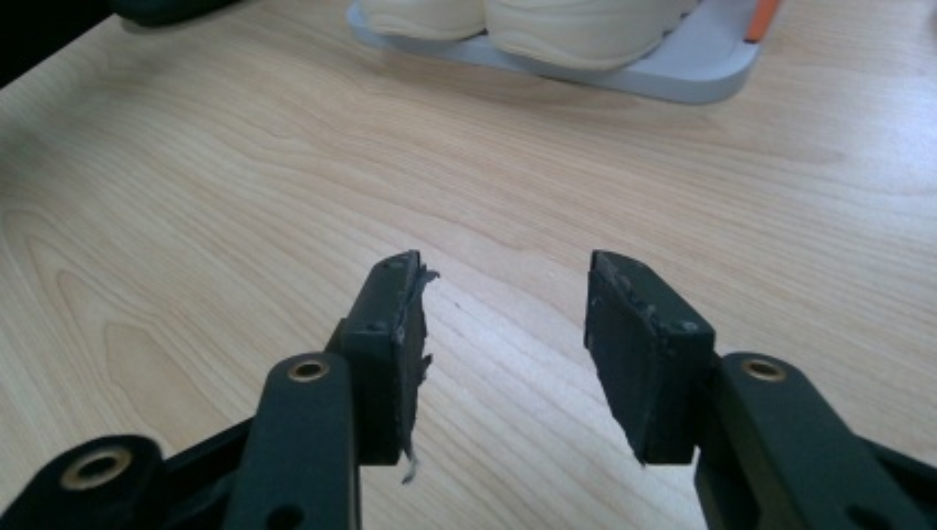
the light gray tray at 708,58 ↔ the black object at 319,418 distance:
223 mm
